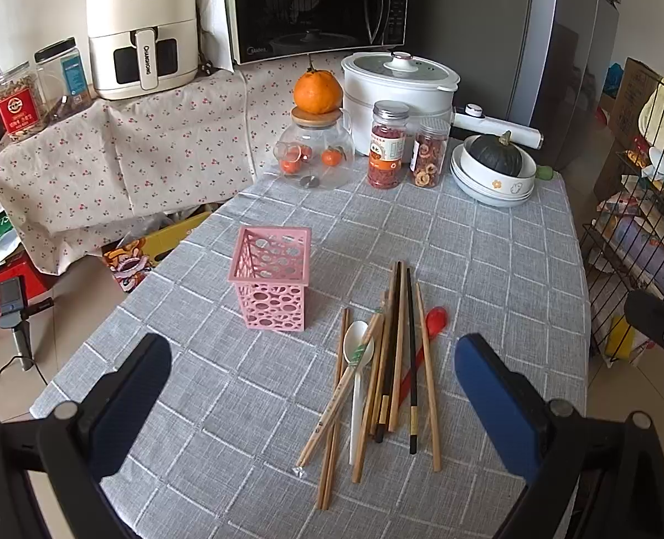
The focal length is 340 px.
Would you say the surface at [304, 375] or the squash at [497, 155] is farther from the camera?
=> squash at [497, 155]
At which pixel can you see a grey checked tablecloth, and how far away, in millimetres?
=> [493, 269], 469 mm
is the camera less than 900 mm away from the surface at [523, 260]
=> yes
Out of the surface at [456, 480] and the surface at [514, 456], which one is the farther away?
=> surface at [456, 480]
